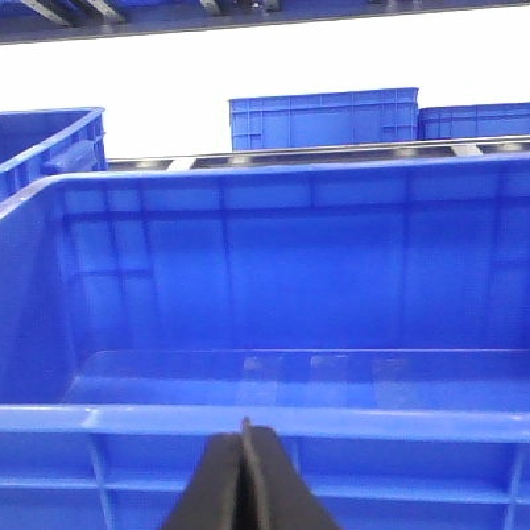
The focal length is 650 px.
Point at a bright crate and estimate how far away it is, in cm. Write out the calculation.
Pixel: (369, 115)
Edge pixels: (231, 125), (416, 113)
Apparent size = sqrt((416 - 231)^2 + (125 - 113)^2) = 185 px
True size: about 42.0 cm
Depth = focal length * true size / apparent size = 650 * 42.0 / 185 = 147.6 cm
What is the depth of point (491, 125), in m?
1.766
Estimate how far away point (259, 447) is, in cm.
10.4
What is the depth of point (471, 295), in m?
0.509
